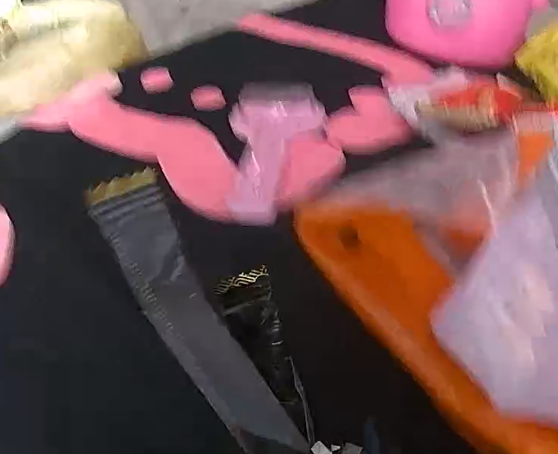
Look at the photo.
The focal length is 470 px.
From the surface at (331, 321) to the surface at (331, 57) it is 8.7 in.
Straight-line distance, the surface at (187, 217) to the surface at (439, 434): 5.2 in.
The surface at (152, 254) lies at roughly 3.4 in from the camera.
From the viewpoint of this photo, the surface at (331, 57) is 12.5 in away.
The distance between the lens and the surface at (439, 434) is 4.9 in.
